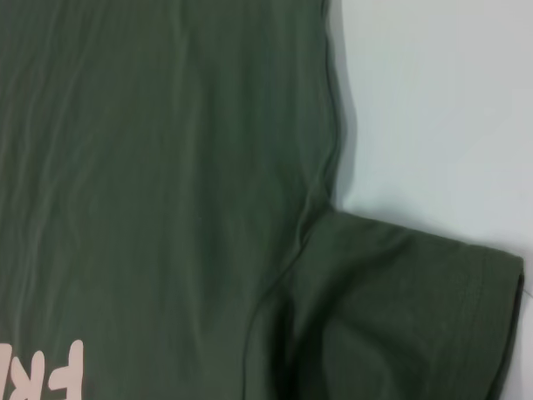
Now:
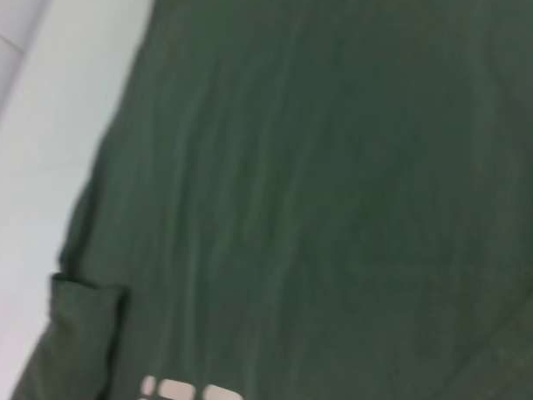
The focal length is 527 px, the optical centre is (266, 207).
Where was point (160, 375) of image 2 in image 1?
out of view
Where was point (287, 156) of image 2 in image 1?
[44, 130]
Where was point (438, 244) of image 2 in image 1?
[149, 176]
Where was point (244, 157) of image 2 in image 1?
[12, 139]
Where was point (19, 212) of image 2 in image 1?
out of view
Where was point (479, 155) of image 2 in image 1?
[175, 98]
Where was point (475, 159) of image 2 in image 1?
[173, 101]
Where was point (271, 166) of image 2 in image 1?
[33, 141]
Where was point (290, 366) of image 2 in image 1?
[49, 308]
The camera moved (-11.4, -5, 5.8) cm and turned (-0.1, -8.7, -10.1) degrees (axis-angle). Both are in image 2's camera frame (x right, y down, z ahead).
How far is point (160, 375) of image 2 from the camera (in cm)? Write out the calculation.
Same point in image 1: out of view, so can't triangulate
Depth ≈ 37.7 cm
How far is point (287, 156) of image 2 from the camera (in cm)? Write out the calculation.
Same point in image 1: (44, 130)
Lens distortion: small
Corrected for the turn = (44, 130) rotated by (0.1, 8.7, 10.1) degrees = (149, 104)
Parallax in x = 149 - 287 = -138 px
Pixels from centre = 149 - 266 = -117 px
Depth = (focal length * move right - pixels from centre * move ahead) / parallax = (527 * (-11.4) - (-117) * 5.8) / (-138) = (-6007.8 - (-678.6)) / (-138) = -5329.2 / (-138) = 38.6 cm
